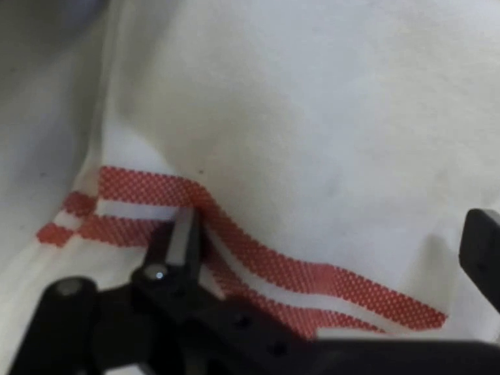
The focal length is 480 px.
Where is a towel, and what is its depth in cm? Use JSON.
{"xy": [343, 105], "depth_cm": 14.5}
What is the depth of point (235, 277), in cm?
15.2
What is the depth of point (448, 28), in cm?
14.4
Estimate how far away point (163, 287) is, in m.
0.109
